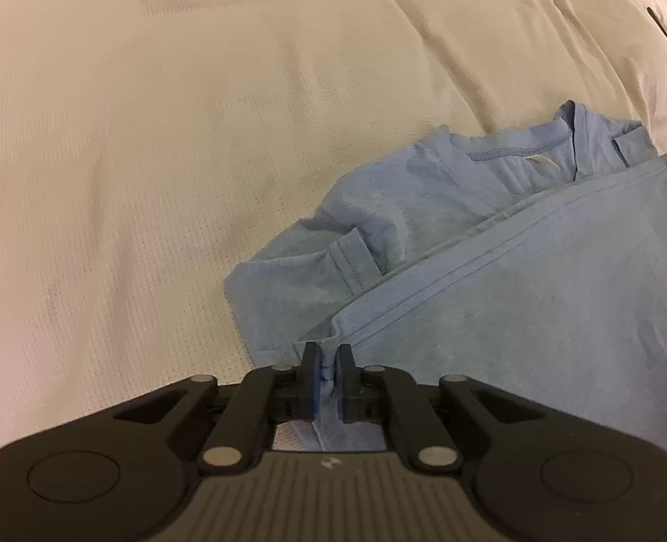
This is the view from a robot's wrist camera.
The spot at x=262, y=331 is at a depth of 6.8 inches.
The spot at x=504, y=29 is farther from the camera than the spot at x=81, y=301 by 5.3 inches.
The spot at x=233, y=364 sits 6.8 inches from the camera.
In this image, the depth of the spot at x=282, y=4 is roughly 10.3 inches.
